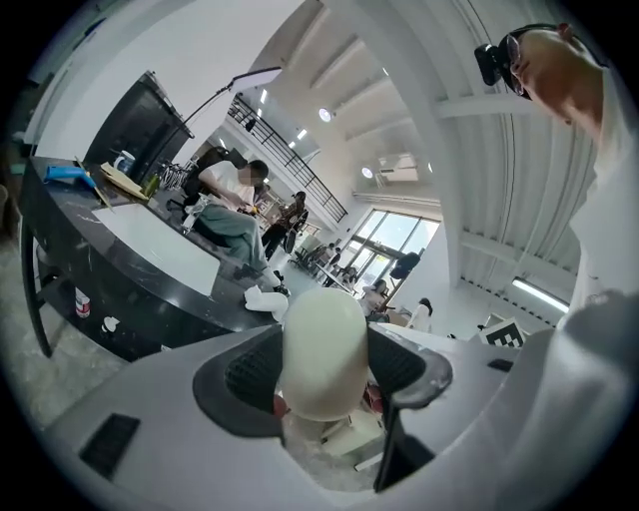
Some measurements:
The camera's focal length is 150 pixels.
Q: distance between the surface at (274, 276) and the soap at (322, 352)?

1.33 m

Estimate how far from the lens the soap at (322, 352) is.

0.08 m

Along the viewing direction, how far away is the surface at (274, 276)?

1.33 m

